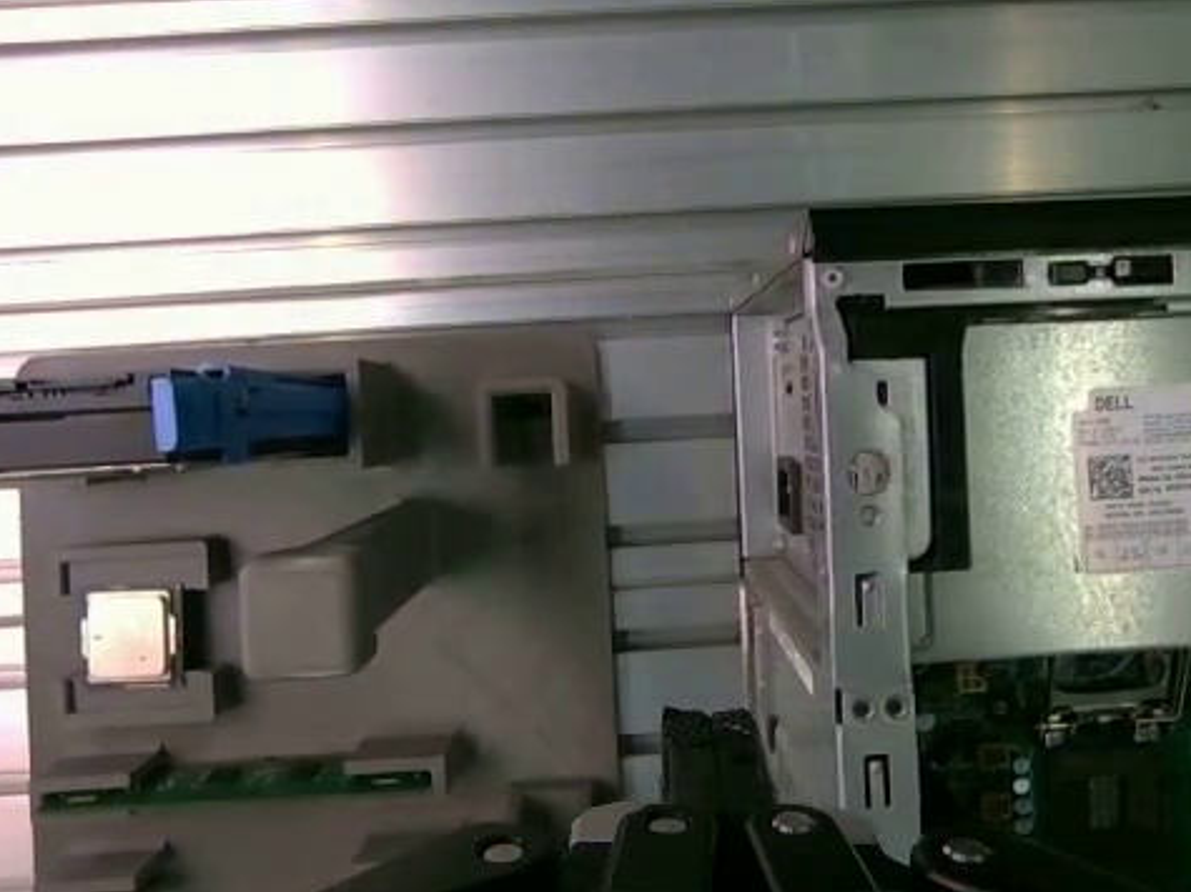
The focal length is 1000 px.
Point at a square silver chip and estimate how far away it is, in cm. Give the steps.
Pixel: (131, 627)
Opposite edges: (129, 590), (129, 685)
Apparent span = 685 - 590 = 95 px
Real span: about 3.4 cm
Distance = focal length * real span / apparent span = 1000 * 3.4 / 95 = 35.8 cm
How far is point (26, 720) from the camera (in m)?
0.370
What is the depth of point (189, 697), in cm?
35.5
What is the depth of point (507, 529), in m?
0.372
